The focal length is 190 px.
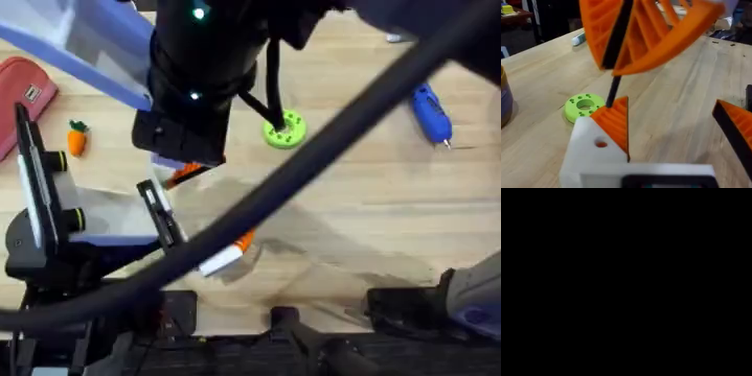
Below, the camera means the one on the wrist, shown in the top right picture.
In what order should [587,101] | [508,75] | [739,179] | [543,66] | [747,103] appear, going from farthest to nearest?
[543,66] > [508,75] > [747,103] > [587,101] > [739,179]

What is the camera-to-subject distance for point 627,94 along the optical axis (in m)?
0.482

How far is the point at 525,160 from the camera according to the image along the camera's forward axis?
316 mm

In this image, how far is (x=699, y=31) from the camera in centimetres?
9.9

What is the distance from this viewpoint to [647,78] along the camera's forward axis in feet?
1.812

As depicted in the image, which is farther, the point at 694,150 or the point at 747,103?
the point at 747,103

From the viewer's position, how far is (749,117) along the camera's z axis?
145 mm

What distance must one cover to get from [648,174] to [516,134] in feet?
1.152

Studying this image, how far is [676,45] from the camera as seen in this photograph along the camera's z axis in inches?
4.02

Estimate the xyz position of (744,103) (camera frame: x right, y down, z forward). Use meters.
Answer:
(0.299, 0.025, 0.483)

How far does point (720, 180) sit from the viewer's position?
0.307m

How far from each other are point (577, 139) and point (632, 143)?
9.81 inches

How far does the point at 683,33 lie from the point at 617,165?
0.077 m

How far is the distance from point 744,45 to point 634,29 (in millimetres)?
891

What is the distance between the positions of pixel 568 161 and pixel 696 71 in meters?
0.566

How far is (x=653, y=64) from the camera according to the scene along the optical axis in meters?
0.114

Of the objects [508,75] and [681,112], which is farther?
[508,75]

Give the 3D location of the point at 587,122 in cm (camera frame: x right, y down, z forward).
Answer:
(-2.5, 1.8, 12.3)

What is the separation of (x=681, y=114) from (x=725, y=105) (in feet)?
0.940

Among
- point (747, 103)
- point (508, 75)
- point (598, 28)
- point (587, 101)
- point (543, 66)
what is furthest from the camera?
point (543, 66)

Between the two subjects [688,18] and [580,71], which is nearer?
[688,18]

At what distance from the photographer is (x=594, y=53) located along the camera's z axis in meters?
0.135

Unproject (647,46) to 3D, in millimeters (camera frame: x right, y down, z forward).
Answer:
(12, -28, 112)
